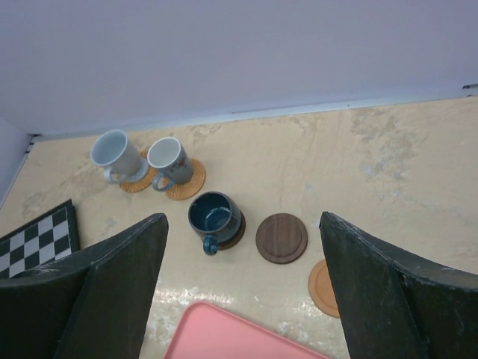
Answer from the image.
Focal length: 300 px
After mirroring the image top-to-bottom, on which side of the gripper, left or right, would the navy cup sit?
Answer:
left
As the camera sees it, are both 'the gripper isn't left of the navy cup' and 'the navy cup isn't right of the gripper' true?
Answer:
yes
